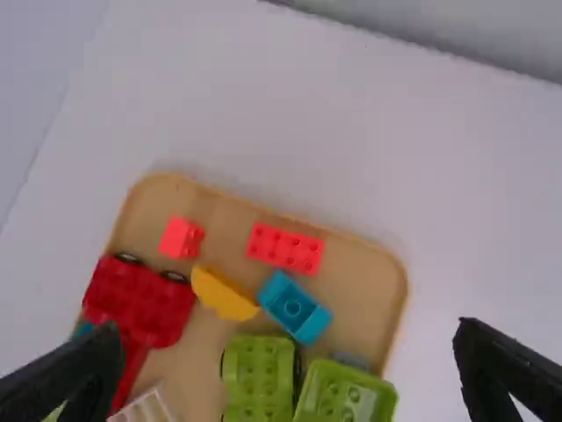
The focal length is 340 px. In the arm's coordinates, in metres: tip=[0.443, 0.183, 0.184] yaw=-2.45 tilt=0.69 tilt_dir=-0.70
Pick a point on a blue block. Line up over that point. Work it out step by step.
Blue block: at (295, 308)
Going straight down, the gripper lands at: (323, 308)
Offset right in the picture ~ -0.023 m
Offset up in the picture ~ 0.000 m
Picture right, in the arm's axes = (cos(yaw), sin(yaw)) = (cos(-2.45), sin(-2.45)) = (-0.770, -0.638)
Picture up, in the arm's axes = (-sin(yaw), cos(yaw)) = (0.638, -0.770)
Move = offset right * picture right + offset up * picture up = -0.023 * (-0.770, -0.638) + 0.000 * (0.638, -0.770) = (0.018, 0.015) m
Goal = tip + move = (0.443, 0.183) + (0.018, 0.015) = (0.461, 0.198) m
Length of the move = sqrt(0.018**2 + 0.015**2) = 0.023 m
Lined up before moving (within 0.02 m)? 0.023 >= 0.02, so no
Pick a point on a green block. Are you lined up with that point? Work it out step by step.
Green block: at (346, 396)
Going straight down, the gripper lands at: (323, 308)
Offset right in the picture ~ 0.016 m
Offset up in the picture ~ -0.062 m
Picture right, in the arm's axes = (cos(yaw), sin(yaw)) = (cos(-2.45), sin(-2.45)) = (-0.770, -0.638)
Picture up, in the arm's axes = (-sin(yaw), cos(yaw)) = (0.638, -0.770)
Move = offset right * picture right + offset up * picture up = 0.016 * (-0.770, -0.638) + (-0.062) * (0.638, -0.770) = (-0.052, 0.038) m
Goal = tip + move = (0.443, 0.183) + (-0.052, 0.038) = (0.391, 0.221) m
Length of the move = sqrt((-0.052)**2 + 0.038**2) = 0.064 m
Lined up (within 0.02 m)? 0.064 >= 0.02, so no
